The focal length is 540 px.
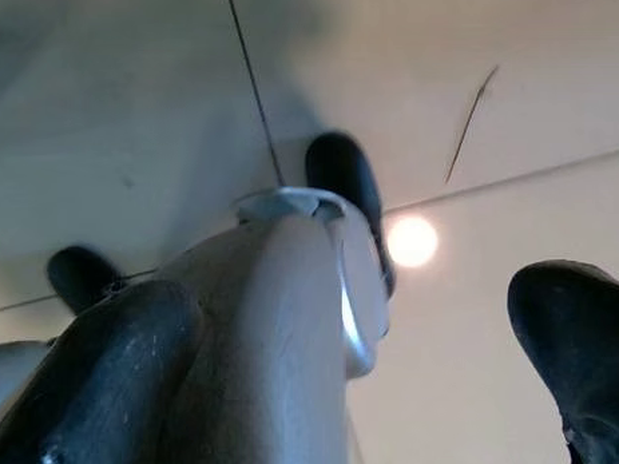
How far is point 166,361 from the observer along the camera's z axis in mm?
85

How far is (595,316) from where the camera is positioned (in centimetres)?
7.8

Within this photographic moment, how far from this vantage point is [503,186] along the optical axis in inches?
23.44

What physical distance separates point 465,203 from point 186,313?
0.545 m

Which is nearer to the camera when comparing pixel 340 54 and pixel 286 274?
pixel 286 274

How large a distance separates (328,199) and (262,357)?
0.188m

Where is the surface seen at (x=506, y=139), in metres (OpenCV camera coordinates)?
(0.213, -0.100, 0.586)

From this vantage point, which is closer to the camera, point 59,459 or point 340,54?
point 59,459

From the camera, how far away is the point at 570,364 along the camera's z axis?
0.275ft

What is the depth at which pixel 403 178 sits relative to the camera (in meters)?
0.604

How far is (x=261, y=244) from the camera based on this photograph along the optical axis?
0.172 m

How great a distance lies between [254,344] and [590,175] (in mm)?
566

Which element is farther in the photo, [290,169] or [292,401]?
[290,169]

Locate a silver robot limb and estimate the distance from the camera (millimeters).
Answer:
[276,369], 121 millimeters

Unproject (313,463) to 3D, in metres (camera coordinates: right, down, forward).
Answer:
(0.001, 0.048, 0.111)

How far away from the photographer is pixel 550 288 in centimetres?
8.9

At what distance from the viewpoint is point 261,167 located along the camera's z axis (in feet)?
2.025
